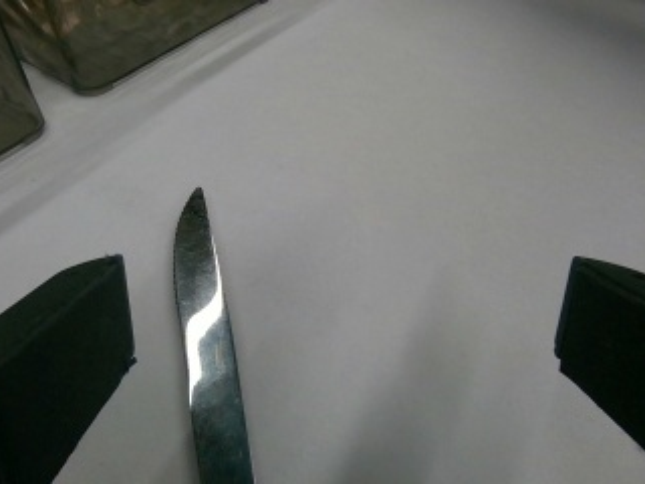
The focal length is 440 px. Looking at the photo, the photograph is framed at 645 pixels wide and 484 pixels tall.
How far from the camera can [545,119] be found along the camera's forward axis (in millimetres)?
235

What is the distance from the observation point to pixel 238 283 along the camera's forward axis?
0.487 ft

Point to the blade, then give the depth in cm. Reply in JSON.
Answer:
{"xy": [204, 333], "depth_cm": 13.1}

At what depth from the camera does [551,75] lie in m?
0.265

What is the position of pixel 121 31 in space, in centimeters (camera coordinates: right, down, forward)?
(-9.1, -9.5, 19.3)

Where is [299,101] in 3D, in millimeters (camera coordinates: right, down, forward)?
(-12, -69, 217)

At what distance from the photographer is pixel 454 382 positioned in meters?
0.137

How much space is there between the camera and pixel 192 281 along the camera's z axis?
0.142 metres

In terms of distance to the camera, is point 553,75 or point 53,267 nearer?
point 53,267

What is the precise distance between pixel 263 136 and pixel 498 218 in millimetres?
108

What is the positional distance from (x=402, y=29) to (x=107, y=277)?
0.261 m

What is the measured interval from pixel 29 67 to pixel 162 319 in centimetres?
15.8

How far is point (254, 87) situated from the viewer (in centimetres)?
21.9

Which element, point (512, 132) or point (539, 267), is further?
point (512, 132)

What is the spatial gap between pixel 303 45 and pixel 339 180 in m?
0.110

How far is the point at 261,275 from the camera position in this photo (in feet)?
0.496

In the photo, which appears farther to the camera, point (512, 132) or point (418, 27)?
point (418, 27)

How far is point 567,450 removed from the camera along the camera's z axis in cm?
12.9
